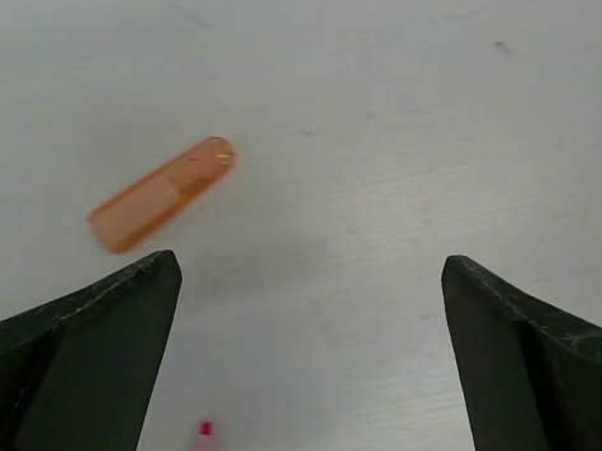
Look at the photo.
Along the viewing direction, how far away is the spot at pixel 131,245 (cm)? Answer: 27.4
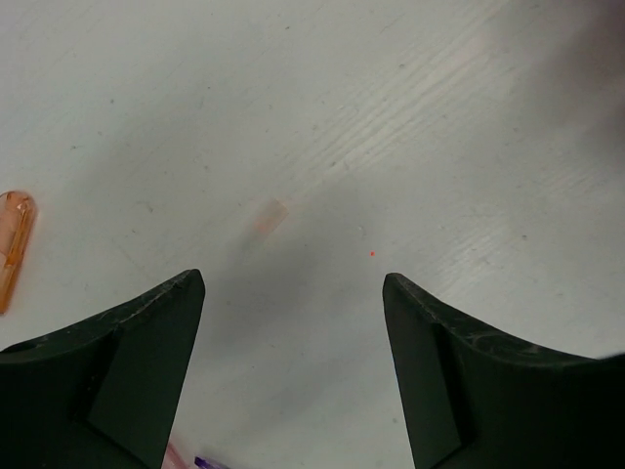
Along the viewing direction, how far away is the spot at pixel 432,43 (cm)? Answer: 20.2
